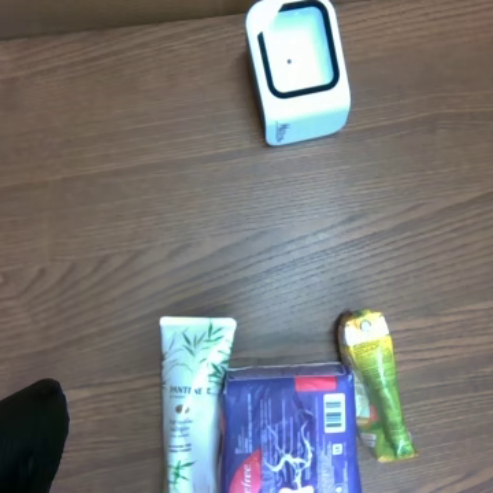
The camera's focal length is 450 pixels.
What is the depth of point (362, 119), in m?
0.506
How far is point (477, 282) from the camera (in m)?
0.487
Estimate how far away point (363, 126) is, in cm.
50.4
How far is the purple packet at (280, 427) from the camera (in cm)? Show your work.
Physical span ≈ 11.6 cm
Edge pixels: (225, 427), (355, 427)
Span in the image = 355 − 225 = 130 px
Depth = focal length × physical span / span in the image = 450 × 11.6 / 130 = 40.2 cm
